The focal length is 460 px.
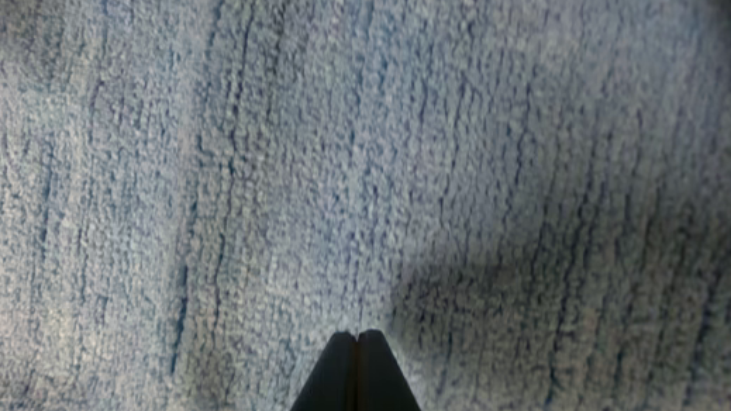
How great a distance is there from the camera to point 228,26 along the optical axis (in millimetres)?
112

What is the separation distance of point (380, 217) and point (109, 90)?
82mm

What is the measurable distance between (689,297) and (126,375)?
0.142 meters

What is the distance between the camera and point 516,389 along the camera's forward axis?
10.4 centimetres

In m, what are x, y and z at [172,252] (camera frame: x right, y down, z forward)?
(-0.052, 0.013, 0.121)

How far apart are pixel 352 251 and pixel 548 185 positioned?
0.046m

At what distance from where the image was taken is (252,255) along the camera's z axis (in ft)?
0.383

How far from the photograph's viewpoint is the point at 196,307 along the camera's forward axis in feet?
0.397

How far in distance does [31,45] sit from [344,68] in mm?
91

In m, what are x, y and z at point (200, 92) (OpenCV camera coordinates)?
(-0.042, -0.029, 0.115)

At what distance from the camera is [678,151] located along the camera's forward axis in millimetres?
91

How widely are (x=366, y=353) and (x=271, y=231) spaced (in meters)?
0.044

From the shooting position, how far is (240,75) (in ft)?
0.369

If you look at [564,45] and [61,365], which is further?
[61,365]

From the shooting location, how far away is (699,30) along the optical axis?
3.46 inches

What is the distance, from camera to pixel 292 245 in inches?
4.50

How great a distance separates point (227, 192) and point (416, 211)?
0.160ft

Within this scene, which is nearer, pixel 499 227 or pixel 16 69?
pixel 499 227

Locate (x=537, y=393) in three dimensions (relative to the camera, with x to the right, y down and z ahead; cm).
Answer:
(3.8, 4.2, 10.3)

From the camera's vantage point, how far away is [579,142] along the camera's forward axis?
9.5 cm

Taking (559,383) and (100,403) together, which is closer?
(559,383)
